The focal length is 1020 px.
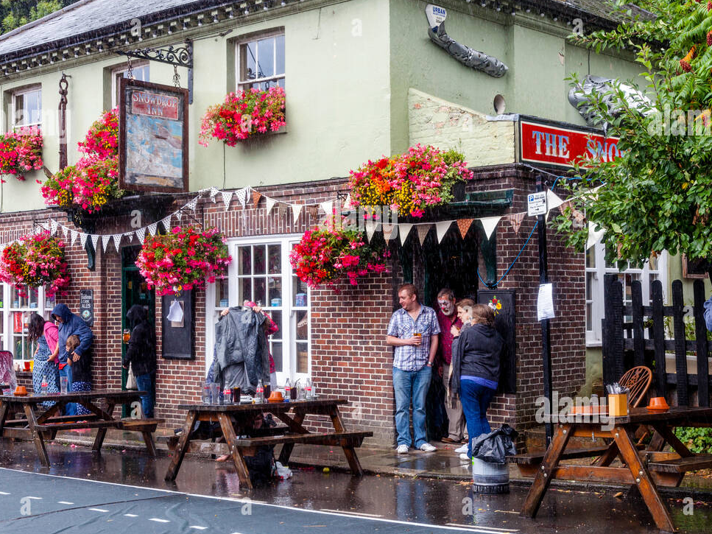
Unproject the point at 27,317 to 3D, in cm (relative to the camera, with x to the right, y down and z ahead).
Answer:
(-610, 94, 1892)

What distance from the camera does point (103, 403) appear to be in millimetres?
17116

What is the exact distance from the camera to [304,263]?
13.1 meters

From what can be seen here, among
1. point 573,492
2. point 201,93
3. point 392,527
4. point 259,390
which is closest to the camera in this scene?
point 392,527

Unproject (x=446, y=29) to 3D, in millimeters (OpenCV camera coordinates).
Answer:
(1267, -3328, 14191)

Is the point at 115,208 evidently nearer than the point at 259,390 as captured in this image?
No

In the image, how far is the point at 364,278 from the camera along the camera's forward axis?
13698 millimetres

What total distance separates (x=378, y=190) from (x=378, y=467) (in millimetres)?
3333

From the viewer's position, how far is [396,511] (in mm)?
9004

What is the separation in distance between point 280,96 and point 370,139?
1.81 m

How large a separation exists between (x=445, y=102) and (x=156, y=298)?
20.2 ft

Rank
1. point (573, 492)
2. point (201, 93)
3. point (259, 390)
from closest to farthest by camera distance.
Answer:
point (573, 492) → point (259, 390) → point (201, 93)

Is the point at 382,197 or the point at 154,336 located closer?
the point at 382,197

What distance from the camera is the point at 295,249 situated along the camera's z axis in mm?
13351

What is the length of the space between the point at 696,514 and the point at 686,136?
11.1 ft

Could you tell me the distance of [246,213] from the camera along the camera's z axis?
49.6ft

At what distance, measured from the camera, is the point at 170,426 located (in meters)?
16.1

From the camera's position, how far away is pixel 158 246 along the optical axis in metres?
15.0

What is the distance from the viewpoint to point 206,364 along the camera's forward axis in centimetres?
1557

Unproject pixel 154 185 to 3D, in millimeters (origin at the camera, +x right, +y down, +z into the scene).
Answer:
(-2992, -1206, 15132)

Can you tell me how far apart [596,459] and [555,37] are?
7.52 metres

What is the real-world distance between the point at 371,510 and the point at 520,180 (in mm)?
5247

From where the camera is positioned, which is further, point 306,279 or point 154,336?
point 154,336
